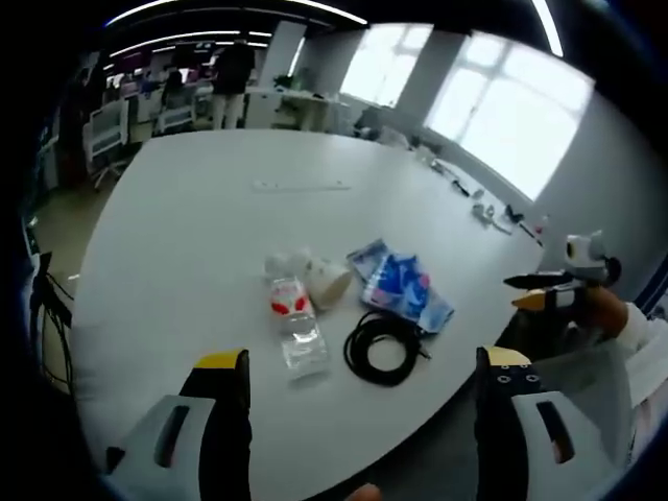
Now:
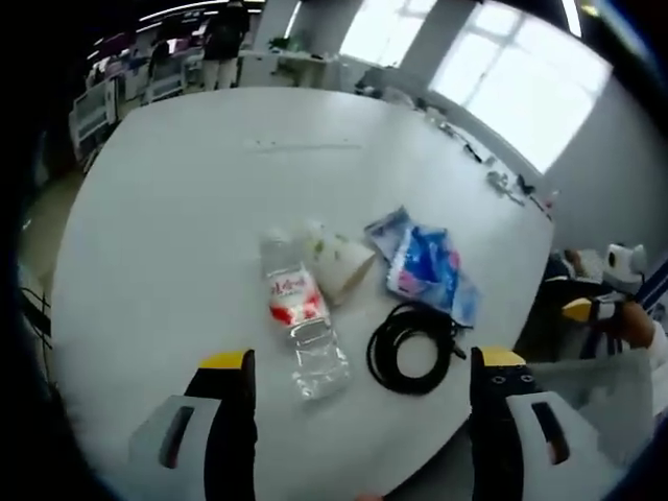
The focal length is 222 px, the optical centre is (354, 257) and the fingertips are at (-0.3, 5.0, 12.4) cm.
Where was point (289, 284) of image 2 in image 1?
[286, 289]
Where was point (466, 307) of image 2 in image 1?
[433, 317]
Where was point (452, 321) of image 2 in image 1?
[420, 329]
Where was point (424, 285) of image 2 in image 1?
[391, 298]
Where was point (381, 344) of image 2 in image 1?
[355, 344]
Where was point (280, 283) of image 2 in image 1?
[279, 288]
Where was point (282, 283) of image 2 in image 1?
[280, 288]
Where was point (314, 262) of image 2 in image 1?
[305, 277]
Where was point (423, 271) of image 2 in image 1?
[393, 288]
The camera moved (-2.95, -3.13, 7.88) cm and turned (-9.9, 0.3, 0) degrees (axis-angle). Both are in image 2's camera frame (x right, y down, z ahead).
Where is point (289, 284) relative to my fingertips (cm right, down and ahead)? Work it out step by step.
In image 1: (286, 289)
Lens distortion: small
Without the rotation = (286, 289) rotated by (9.9, -0.3, 0) degrees = (285, 250)
Disparity in y = 250 - 284 = -34 px
Pixels from centre = 250 - 257 = -7 px
Depth = (focal length * move down - pixels from centre * move ahead) / disparity = (222 * (-3.13) - (-7) * 7.88) / (-34) = (-694.86 - (-55.16)) / (-34) = -639.7 / (-34) = 18.8 cm
Right of the camera ≈ -5.7 cm
Down from the camera ≈ 2.3 cm
Offset = (right, down, depth) - fingertips = (-5.7, 2.3, 18.8) - (-0.3, 5.0, 12.4) = (-5.4, -2.7, 6.4) cm
Between the fingers? no
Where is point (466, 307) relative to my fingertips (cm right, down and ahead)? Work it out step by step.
In image 1: (433, 317)
Lens distortion: too large to triangulate
Depth by eye ≈ 29.8 cm
Right of the camera ≈ 16.7 cm
Down from the camera ≈ 7.5 cm
Offset = (right, down, depth) - fingertips = (16.7, 7.5, 29.8) - (-0.3, 5.0, 12.4) = (17.0, 2.5, 17.4) cm
Between the fingers? no
